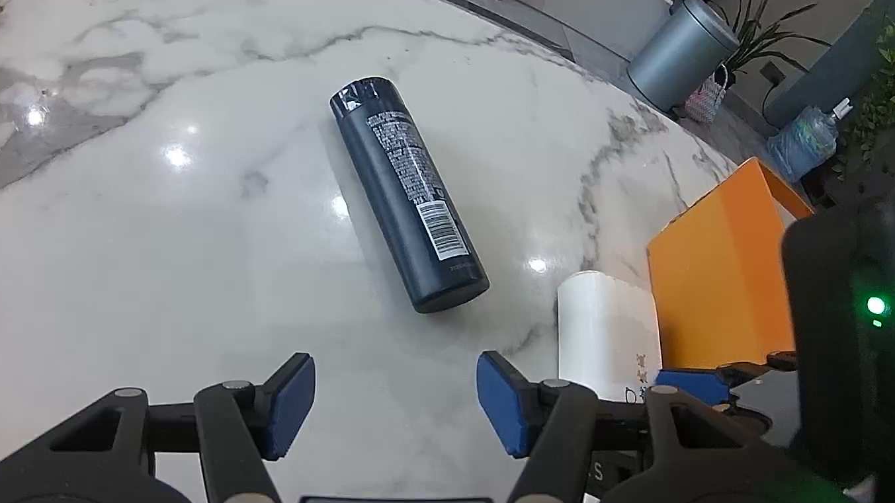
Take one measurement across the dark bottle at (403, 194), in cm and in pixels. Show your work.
Physical span ≈ 3.7 cm
Edge pixels: (372, 208), (440, 178)
Span in the image = √((440 − 372)² + (208 − 178)²) = 74 px
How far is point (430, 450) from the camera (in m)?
0.202
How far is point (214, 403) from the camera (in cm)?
8.9
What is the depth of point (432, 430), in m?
0.207
